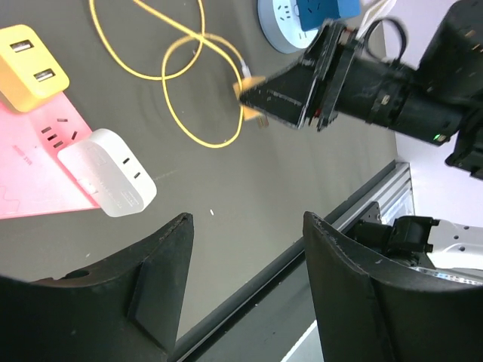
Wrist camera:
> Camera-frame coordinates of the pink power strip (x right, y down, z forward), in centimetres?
-14.8, 0.4, 20.8
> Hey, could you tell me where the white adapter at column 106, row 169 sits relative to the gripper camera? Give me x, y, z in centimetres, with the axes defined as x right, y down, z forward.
-9.6, -0.8, 20.4
